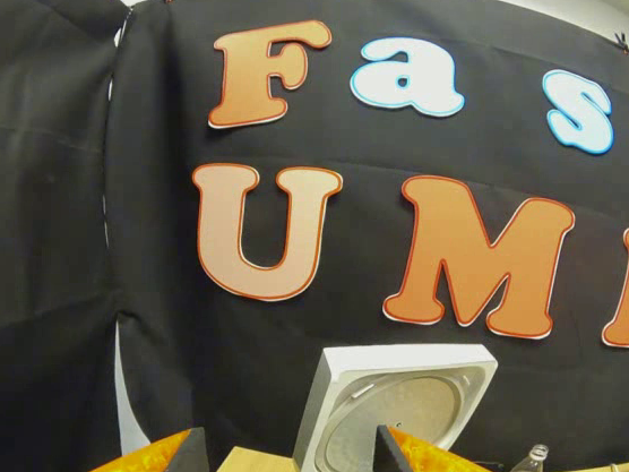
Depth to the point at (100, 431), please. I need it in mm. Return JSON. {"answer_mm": 685}
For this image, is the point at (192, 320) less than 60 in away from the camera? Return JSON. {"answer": true}
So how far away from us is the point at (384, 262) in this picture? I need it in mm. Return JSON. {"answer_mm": 681}
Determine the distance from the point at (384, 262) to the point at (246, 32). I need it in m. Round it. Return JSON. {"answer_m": 0.71}
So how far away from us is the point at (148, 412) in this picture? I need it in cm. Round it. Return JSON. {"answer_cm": 80}
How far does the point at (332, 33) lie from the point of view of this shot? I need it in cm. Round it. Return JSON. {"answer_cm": 73}
